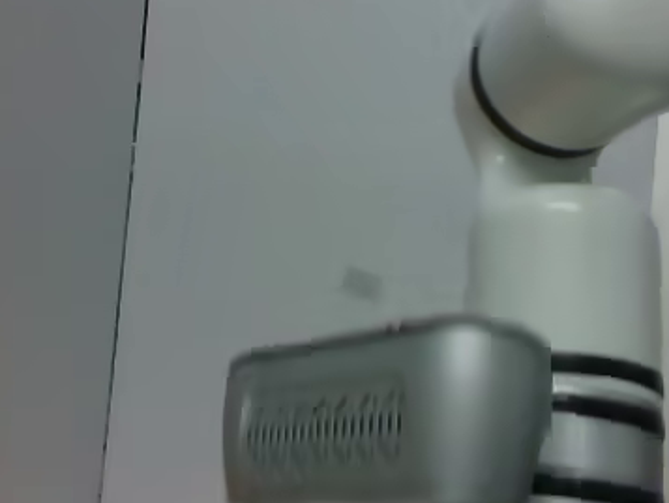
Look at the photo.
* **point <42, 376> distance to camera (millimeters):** 817
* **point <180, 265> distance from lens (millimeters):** 921
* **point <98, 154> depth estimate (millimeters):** 872
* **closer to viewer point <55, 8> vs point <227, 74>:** point <55, 8>
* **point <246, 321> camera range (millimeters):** 906
